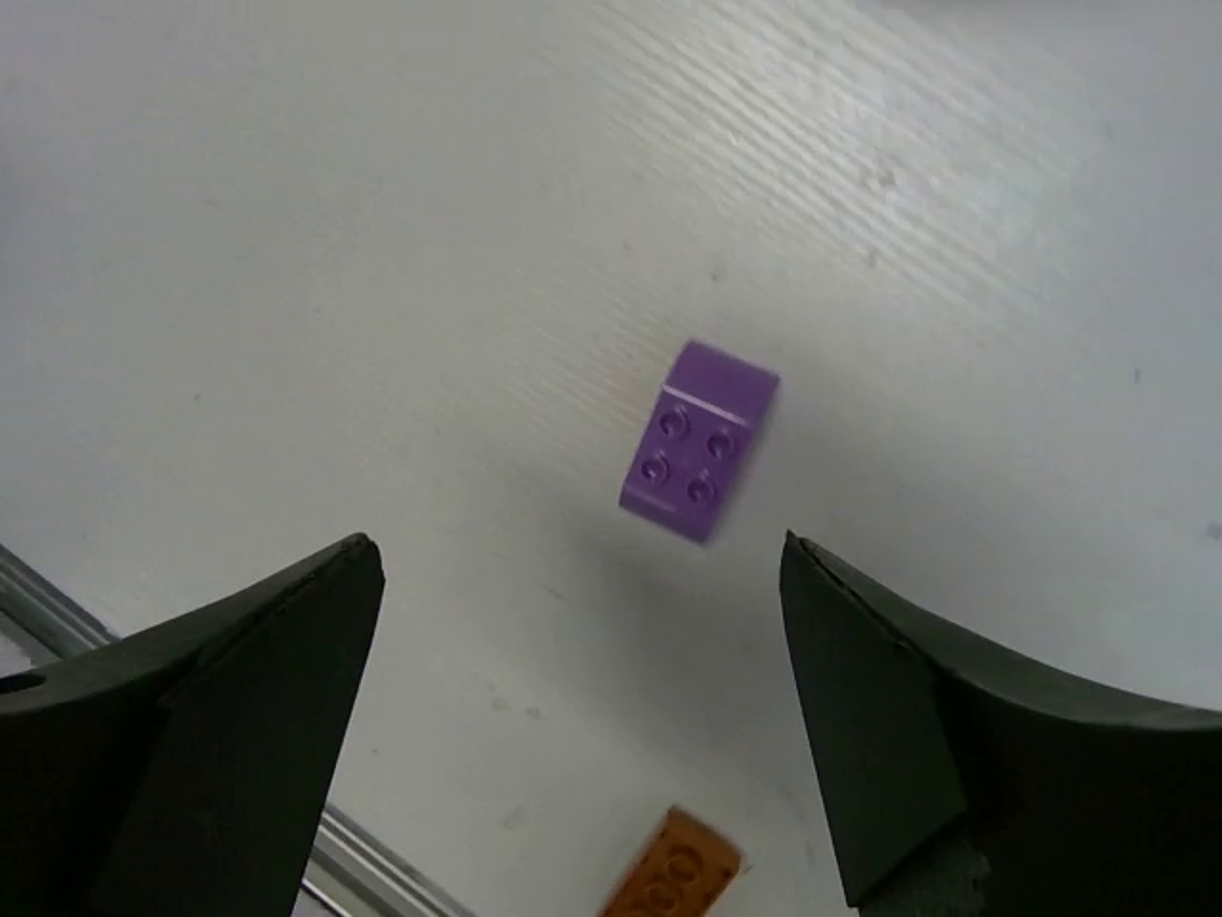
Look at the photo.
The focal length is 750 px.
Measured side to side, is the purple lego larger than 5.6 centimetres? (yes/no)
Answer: No
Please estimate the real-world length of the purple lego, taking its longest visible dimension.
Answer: 5.8 centimetres.
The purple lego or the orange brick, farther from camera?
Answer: The orange brick, it's more distant.
